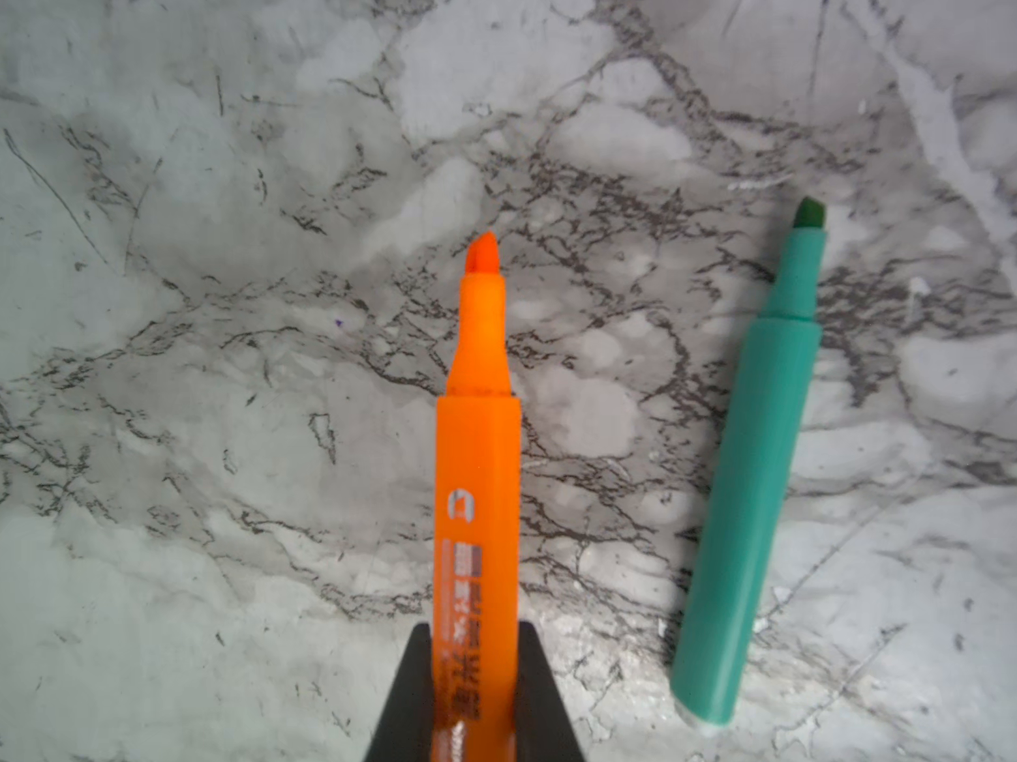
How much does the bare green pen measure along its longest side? around 11.9 cm
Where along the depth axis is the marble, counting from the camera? around 15.0 cm
